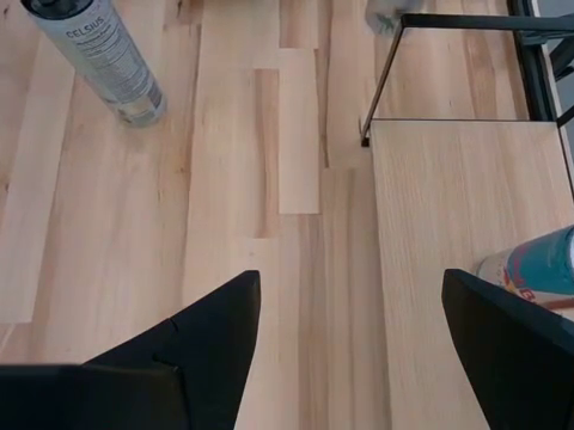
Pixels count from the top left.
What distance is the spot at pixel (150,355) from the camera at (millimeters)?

63

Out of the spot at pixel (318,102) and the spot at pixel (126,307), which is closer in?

spot at pixel (126,307)

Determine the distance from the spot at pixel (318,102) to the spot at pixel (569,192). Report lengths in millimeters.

278

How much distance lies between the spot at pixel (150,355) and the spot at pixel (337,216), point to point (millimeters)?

351

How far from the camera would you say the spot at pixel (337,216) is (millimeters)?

405

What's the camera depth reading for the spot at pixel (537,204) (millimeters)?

357

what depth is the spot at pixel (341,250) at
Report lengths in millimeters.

395

